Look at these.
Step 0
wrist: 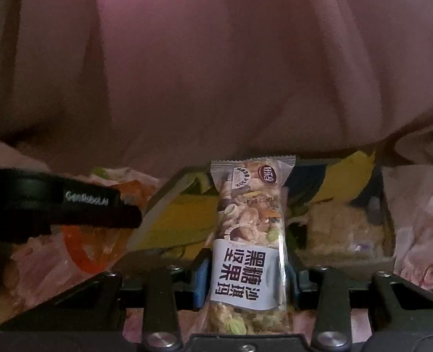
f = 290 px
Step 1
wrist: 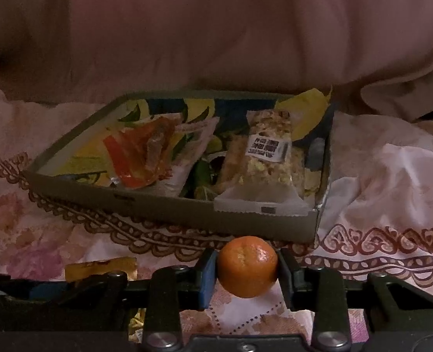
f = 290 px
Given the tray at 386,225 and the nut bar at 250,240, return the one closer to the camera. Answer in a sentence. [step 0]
Of the tray at 386,225 and the nut bar at 250,240, the camera is closer to the nut bar.
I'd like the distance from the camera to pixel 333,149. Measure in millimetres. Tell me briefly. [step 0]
In camera coordinates, pixel 333,149 has a depth of 489 millimeters.
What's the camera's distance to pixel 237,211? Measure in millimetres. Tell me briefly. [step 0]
From the lens, pixel 237,211 is about 134 millimeters away.
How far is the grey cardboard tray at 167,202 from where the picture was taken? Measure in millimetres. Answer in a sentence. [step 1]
The picture puts the grey cardboard tray at 167,202 at a depth of 230 millimeters.
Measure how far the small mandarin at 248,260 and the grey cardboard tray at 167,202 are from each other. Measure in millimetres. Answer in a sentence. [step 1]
The distance of the small mandarin at 248,260 from the grey cardboard tray at 167,202 is about 122 millimeters.
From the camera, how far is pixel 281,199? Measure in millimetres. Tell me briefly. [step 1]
The depth of pixel 281,199 is 180 millimeters.
